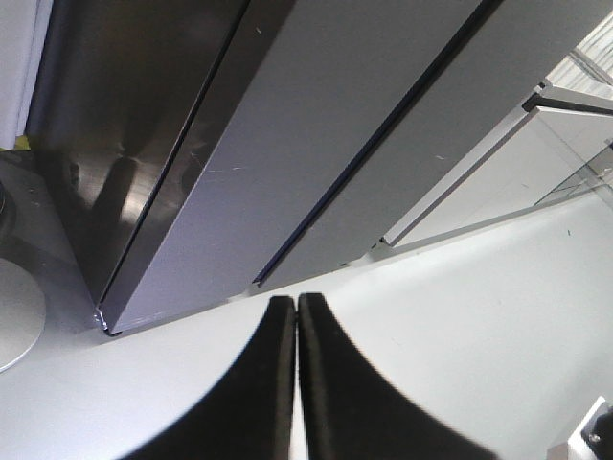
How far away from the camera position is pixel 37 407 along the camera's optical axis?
0.928 meters

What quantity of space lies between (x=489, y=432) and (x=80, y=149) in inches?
56.15

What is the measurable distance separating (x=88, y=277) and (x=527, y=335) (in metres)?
1.637

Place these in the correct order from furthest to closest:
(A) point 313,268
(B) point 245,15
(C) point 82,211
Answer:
(A) point 313,268
(C) point 82,211
(B) point 245,15

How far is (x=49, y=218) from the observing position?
1.207 meters

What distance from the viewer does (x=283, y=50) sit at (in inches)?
21.66

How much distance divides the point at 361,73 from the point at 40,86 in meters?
0.707

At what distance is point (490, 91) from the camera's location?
3.194 feet

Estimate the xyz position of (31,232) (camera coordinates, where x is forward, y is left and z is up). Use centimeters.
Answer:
(115.9, 63.2, -4.7)

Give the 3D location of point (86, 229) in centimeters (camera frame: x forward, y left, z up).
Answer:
(103.3, 44.5, -3.6)

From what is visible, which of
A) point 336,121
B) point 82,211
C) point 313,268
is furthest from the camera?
point 313,268

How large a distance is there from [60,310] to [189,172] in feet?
2.025

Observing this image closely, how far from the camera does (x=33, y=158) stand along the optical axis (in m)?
1.257

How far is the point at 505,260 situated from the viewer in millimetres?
2244

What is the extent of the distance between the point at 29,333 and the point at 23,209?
1.119 feet

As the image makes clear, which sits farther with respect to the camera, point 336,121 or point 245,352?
point 336,121

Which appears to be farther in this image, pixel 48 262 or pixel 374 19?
pixel 48 262

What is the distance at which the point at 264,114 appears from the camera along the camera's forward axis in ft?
2.061

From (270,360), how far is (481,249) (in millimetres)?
2308

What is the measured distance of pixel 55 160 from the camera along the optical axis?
1098 mm

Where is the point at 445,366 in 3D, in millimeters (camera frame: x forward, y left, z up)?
(1527, -488, -491)

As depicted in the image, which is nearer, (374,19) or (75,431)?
(374,19)

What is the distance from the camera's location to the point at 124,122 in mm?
773
